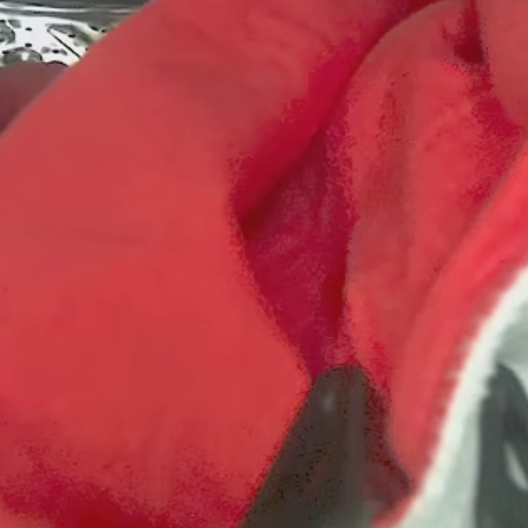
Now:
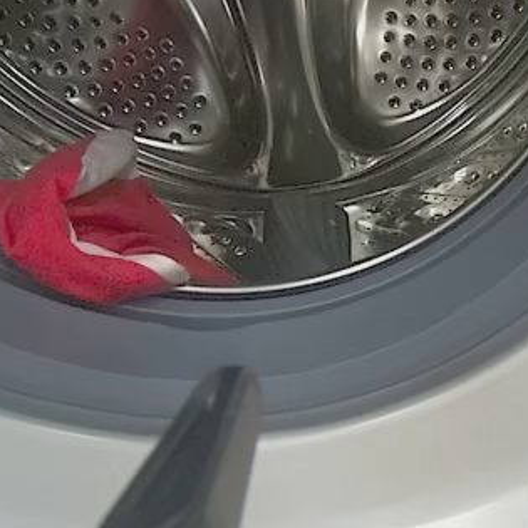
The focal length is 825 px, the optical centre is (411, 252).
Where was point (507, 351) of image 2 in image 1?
out of view
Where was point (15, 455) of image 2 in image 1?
out of view
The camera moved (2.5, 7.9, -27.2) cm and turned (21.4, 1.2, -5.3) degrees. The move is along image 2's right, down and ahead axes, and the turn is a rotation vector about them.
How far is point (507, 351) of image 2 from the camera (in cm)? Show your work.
Same point in image 1: out of view, so can't triangulate
Depth by eye ≈ 30.0 cm
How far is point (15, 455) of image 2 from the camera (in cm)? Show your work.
Same point in image 1: out of view, so can't triangulate
Depth by eye ≈ 29.1 cm
